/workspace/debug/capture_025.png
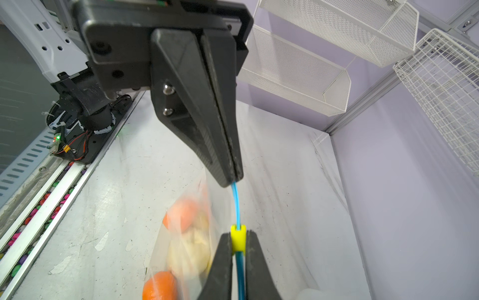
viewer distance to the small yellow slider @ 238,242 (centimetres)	8.8
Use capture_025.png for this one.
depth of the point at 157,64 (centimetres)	8.9
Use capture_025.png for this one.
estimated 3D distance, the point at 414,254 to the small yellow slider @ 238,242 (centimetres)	54.6
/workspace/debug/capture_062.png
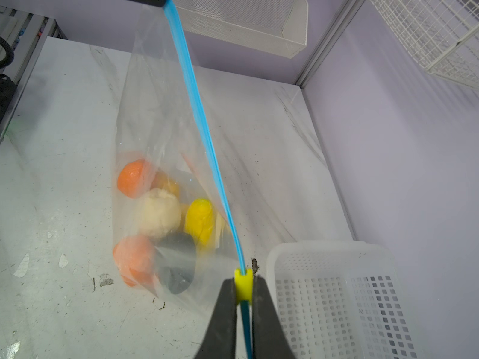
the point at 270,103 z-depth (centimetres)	61.5
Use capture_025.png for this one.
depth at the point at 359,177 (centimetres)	57.2
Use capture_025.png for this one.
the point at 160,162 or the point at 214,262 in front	point at 214,262
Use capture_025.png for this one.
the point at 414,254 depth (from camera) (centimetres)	39.0
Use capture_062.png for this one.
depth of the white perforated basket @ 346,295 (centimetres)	42.5
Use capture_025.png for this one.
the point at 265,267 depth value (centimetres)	6.7
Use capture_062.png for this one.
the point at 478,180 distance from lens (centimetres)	31.7
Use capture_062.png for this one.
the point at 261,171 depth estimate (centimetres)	49.8
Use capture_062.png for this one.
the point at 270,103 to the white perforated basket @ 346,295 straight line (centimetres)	50.3
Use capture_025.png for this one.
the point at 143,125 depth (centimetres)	45.8
